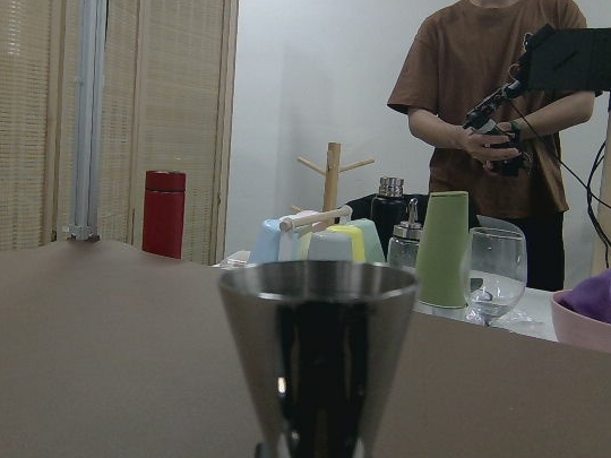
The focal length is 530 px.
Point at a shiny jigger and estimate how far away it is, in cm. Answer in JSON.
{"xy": [320, 326], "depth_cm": 15.3}
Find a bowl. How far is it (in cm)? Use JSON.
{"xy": [576, 329], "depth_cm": 66.4}
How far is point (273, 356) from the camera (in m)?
0.167
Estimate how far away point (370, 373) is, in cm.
16.8
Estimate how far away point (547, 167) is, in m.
1.463
